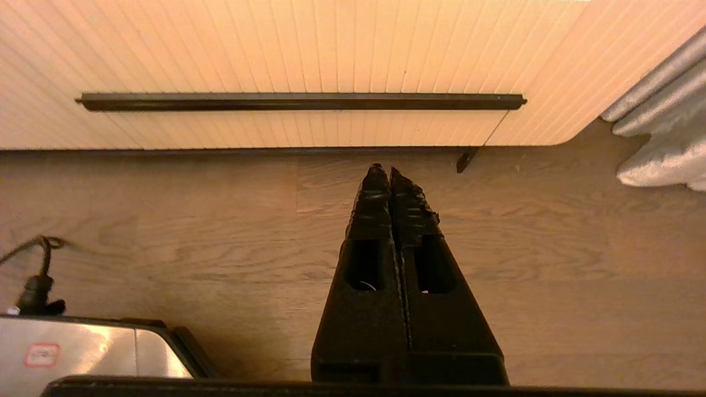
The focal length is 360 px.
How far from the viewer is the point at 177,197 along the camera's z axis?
64.9cm

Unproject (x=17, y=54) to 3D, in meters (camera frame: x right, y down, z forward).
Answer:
(-0.347, -0.149, 0.360)

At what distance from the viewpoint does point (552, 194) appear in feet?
2.32

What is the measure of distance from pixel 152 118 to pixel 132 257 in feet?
0.88

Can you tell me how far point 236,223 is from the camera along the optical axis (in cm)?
64.6

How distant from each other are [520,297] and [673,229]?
1.120 ft

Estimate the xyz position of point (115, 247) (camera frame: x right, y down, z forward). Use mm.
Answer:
(-417, 83, 610)

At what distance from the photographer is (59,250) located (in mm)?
618

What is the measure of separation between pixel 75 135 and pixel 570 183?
86.8cm

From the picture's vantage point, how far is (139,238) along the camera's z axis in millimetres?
616

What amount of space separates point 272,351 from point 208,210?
273 millimetres

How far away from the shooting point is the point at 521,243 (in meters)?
0.67

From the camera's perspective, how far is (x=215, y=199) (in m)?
0.66

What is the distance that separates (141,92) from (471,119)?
1.492ft

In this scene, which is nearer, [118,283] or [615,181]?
[118,283]

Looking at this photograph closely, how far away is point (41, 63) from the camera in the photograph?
14.57 inches

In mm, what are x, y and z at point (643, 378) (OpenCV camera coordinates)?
(471, 292, 577)

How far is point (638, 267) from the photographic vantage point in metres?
0.65

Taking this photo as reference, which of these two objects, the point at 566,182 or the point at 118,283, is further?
the point at 566,182

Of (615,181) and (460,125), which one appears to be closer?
(460,125)

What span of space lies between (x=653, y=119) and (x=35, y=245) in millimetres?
1204
